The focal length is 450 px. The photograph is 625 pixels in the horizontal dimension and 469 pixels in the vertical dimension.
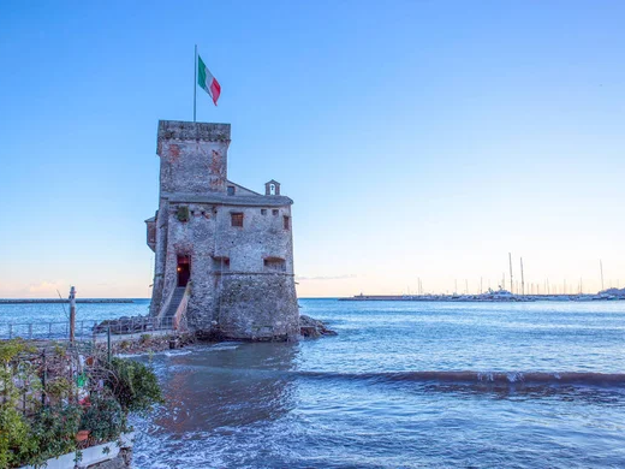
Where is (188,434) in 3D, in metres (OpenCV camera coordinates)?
(-3.26, 5.23, 11.67)

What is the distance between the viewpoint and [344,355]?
28308mm

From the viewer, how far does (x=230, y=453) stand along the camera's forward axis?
10.4 meters

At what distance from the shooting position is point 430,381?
63.6 feet

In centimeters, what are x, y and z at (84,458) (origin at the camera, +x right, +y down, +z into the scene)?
(-398, 392, 777)

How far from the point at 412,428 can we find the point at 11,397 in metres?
9.82

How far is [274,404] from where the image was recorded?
1504cm

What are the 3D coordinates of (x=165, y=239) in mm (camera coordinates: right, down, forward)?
(-10151, 377, 30730)

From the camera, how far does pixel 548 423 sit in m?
13.1

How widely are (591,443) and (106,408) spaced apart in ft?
37.6

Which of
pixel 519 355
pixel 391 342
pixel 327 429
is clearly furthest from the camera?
pixel 391 342

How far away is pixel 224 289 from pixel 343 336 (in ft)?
53.5

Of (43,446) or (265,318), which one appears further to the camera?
(265,318)

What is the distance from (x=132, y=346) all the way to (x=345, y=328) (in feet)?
106

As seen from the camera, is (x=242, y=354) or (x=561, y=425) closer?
(x=561, y=425)

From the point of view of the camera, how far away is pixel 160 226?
31360 mm

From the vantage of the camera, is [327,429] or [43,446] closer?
[43,446]

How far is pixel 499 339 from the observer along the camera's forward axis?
38785mm

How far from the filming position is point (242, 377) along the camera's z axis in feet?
63.4

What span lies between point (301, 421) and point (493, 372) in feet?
36.4

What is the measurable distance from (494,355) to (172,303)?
68.2 ft

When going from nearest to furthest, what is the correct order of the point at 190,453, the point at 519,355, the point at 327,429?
the point at 190,453
the point at 327,429
the point at 519,355

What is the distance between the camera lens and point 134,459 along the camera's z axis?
32.4ft
